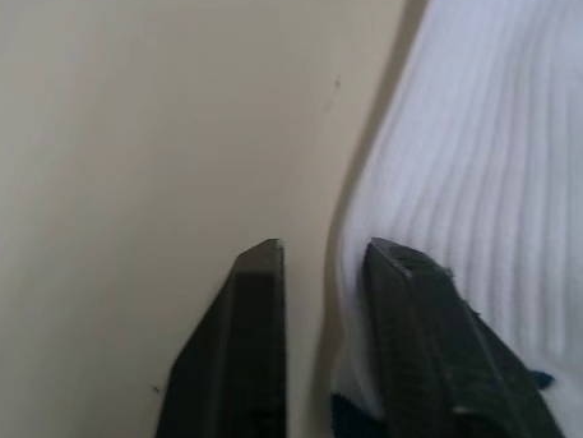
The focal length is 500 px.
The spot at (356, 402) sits 8.5 cm from the camera.
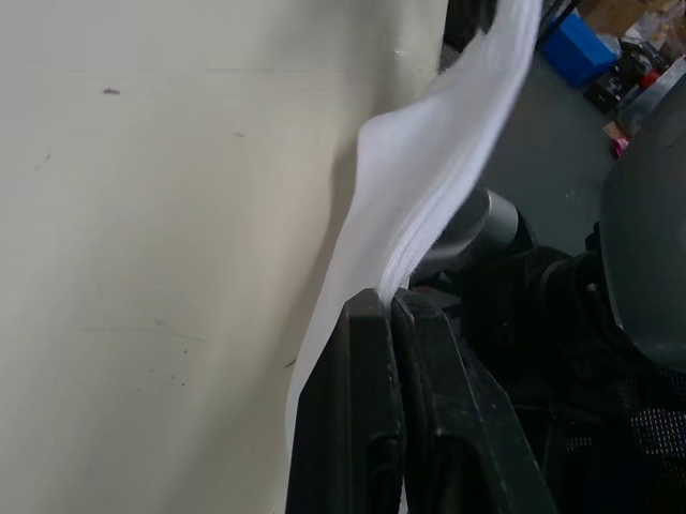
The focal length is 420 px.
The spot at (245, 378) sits 17.0 cm from the camera.
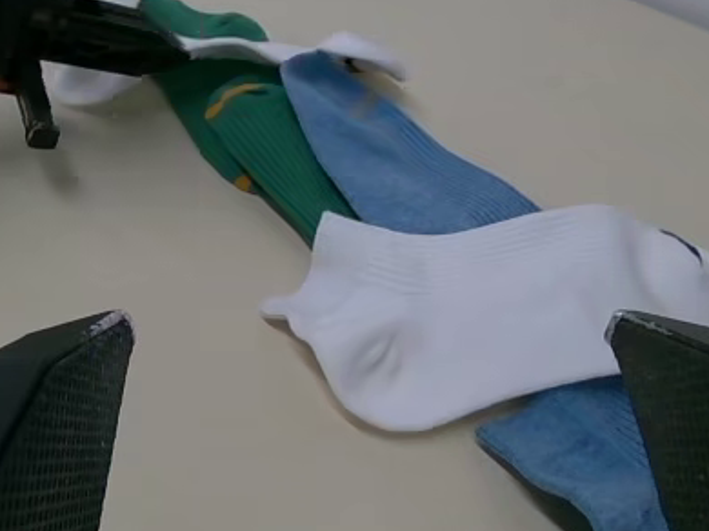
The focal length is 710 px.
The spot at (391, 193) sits 34.7 cm from the camera.
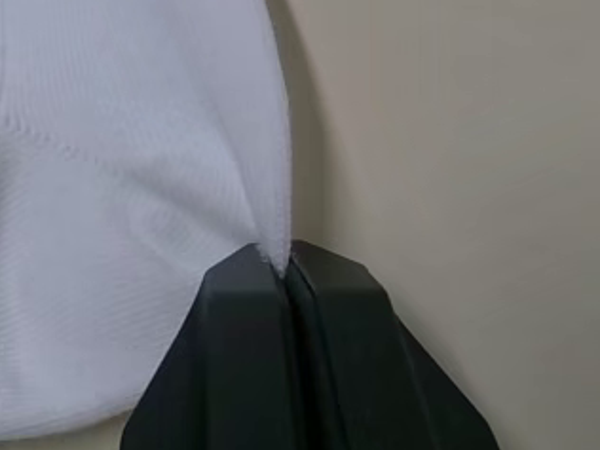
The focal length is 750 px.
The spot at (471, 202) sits 10.9 cm from the camera.
